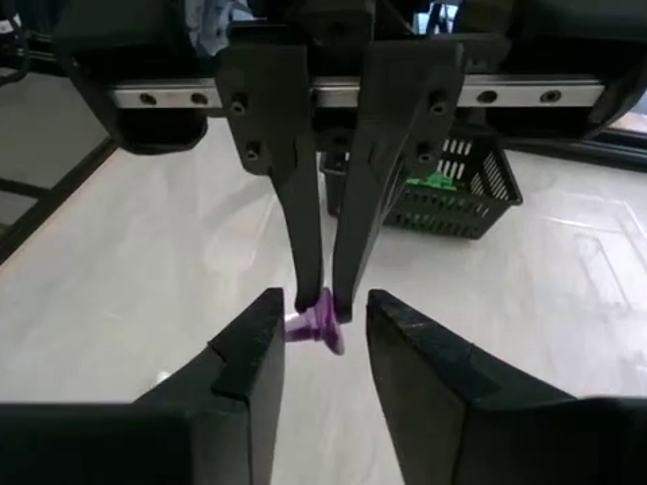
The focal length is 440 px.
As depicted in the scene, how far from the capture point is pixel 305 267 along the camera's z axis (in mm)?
119

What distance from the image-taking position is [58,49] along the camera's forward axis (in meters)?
0.137

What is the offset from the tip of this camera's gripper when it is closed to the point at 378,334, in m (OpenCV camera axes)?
(0.008, 0.002, -0.014)

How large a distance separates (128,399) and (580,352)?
0.287 m

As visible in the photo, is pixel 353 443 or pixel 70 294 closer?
pixel 353 443

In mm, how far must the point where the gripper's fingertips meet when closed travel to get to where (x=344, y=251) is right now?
19

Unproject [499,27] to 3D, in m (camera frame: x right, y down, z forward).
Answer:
(0.055, -0.067, 0.140)

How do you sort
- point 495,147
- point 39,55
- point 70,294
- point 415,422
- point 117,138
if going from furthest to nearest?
point 39,55, point 495,147, point 70,294, point 117,138, point 415,422

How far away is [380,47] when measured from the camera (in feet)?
0.410

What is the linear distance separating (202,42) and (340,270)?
9.8cm

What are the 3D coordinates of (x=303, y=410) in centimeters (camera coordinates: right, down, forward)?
(-1.1, 9.3, 24.5)

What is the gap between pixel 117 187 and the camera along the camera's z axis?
1.231 ft

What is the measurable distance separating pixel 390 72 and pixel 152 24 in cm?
7.6

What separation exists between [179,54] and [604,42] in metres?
0.134

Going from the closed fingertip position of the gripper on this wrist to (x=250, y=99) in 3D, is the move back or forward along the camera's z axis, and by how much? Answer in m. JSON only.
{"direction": "forward", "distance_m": 0.022}

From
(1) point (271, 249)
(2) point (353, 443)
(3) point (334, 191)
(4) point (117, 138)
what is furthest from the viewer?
(3) point (334, 191)

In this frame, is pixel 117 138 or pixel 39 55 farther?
pixel 39 55

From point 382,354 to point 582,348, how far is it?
0.273 metres

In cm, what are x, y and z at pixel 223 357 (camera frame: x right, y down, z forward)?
(-1.6, 1.9, 7.0)

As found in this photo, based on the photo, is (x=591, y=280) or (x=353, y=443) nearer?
(x=353, y=443)

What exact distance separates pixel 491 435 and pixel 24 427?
51 mm

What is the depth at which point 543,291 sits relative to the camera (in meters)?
0.347

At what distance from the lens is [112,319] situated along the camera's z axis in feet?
0.891

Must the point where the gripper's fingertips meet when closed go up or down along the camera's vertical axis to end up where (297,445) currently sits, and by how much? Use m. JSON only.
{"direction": "down", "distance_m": 0.088}

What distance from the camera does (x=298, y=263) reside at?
0.120 meters

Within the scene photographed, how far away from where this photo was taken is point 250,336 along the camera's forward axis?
0.079m

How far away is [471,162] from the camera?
16.81 inches
